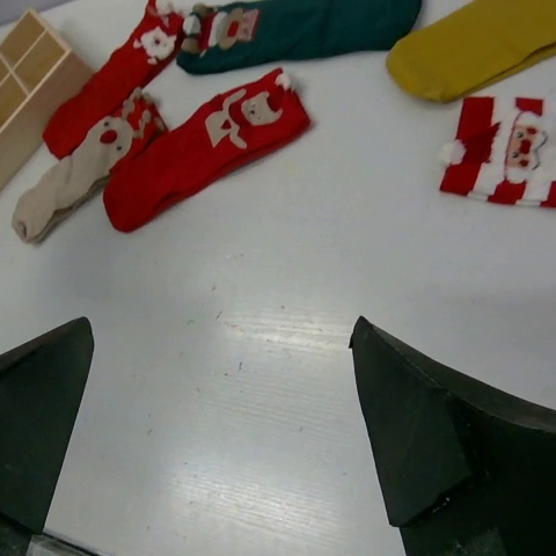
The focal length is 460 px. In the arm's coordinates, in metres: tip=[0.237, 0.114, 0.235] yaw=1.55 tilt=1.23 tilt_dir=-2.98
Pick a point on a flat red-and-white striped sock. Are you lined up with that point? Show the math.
Flat red-and-white striped sock: at (517, 150)
Where the gripper would land if lowered vertically: (372, 383)
Error right in the picture ≈ 0.122 m
Error up in the picture ≈ 0.165 m
Picture right, in the arm's axes = (cos(yaw), sin(yaw)) = (cos(1.55), sin(1.55)) = (0.021, 1.000)
Picture up, in the arm's axes = (-sin(yaw), cos(yaw)) = (-1.000, 0.021)
Move = error right × picture right + error up × picture up = 0.122 × (0.021, 1.000) + 0.165 × (-1.000, 0.021) = (-0.162, 0.125) m
Goal = tip + move = (0.237, 0.114) + (-0.162, 0.125) = (0.075, 0.239) m
Length of the move = √((-0.162)² + 0.125²) = 0.205 m
Lined up (within 0.02 m)? 0.205 ≥ 0.02, so no
